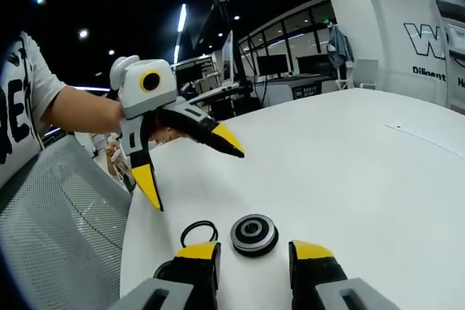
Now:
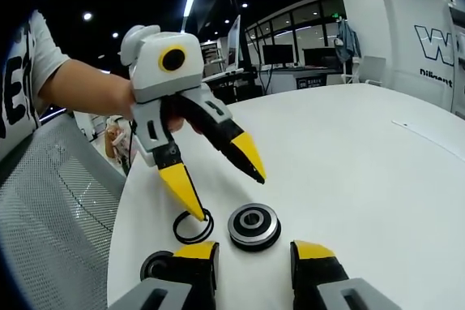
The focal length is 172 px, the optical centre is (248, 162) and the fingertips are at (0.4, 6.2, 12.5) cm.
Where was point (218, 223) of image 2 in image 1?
[221, 233]
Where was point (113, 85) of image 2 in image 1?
[105, 107]
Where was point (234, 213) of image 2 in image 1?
[236, 223]
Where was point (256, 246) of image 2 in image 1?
[256, 252]
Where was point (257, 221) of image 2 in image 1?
[256, 229]
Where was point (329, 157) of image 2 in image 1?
[323, 166]
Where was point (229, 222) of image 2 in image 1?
[231, 232]
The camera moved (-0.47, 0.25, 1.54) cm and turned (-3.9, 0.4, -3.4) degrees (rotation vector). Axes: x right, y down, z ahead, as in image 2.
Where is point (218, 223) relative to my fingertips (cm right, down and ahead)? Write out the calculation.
Match in image 1: (221, 233)
Lens distortion: small
With the camera's turn undone = (221, 233) rotated by (3.9, -0.4, 3.4) degrees = (217, 218)
Shift in y = 218 − 223 = -5 px, too small to triangulate
Depth ≈ 16.0 cm
Right of the camera ≈ -3.0 cm
Down from the camera ≈ 6.0 cm
Offset = (right, down, depth) − fingertips = (-3.0, 6.0, 16.0) − (0.4, 6.2, 12.5) = (-3.4, -0.2, 3.5) cm
Between the fingers? no
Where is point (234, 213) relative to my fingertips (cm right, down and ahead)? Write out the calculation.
Match in image 1: (236, 223)
Lens distortion: small
With the camera's turn undone = (236, 223) rotated by (3.9, -0.4, 3.4) degrees = (232, 209)
Shift in y = 209 − 213 = -4 px, too small to triangulate
Depth ≈ 14.7 cm
Right of the camera ≈ -1.3 cm
Down from the camera ≈ 4.5 cm
Offset = (right, down, depth) − fingertips = (-1.3, 4.5, 14.7) − (0.4, 6.2, 12.5) = (-1.7, -1.7, 2.2) cm
Between the fingers? no
